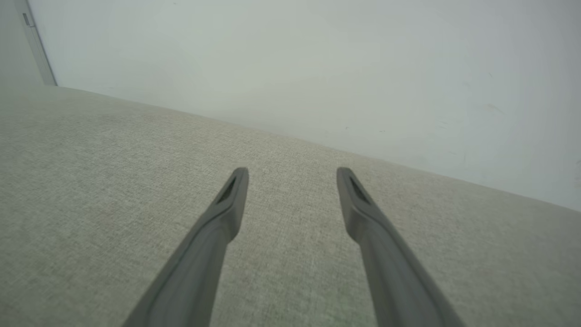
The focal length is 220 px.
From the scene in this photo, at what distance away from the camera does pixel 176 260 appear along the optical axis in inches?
2.58

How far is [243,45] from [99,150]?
359 millimetres

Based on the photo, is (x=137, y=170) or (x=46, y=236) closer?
(x=46, y=236)

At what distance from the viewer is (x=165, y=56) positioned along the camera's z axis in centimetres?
54.1

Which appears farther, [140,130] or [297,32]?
[297,32]

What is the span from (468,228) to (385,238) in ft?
0.556

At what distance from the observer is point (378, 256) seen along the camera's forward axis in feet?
0.216

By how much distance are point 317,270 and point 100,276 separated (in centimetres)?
11.7

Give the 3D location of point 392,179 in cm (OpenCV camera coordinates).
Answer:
(11.1, 2.0, 24.0)

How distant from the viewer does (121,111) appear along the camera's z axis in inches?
12.44

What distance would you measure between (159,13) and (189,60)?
0.120 metres

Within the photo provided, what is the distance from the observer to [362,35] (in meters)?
0.391

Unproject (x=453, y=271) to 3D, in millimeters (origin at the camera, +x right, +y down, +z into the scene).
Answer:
(108, 73, 142)

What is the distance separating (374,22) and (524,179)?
0.412 meters

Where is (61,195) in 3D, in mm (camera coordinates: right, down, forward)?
(-168, 25, 155)

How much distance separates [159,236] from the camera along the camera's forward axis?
13.6cm

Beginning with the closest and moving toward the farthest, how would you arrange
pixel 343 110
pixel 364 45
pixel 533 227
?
pixel 533 227 < pixel 364 45 < pixel 343 110

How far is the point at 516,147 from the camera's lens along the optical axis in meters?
0.388

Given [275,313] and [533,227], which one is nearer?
[275,313]

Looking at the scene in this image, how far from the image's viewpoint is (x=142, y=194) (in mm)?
166

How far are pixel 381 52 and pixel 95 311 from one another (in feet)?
1.548

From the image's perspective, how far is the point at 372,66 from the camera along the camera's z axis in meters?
0.408

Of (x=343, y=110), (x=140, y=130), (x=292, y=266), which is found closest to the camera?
(x=292, y=266)
